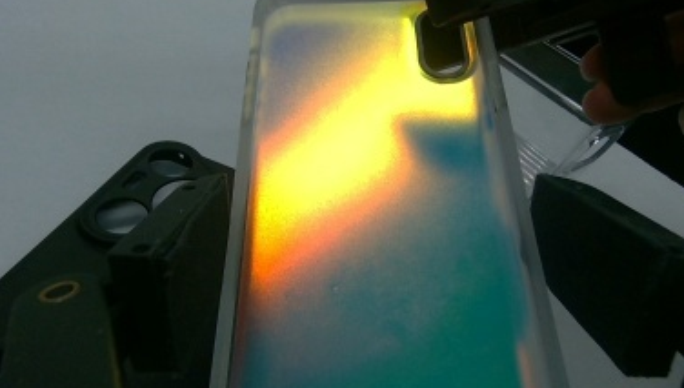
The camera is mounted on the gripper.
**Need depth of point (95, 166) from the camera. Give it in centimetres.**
17.6

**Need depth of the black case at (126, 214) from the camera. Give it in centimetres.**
15.3

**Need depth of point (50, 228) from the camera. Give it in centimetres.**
14.8

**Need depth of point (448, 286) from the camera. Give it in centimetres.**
8.4

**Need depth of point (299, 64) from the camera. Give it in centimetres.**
11.1

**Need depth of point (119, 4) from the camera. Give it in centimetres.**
29.0

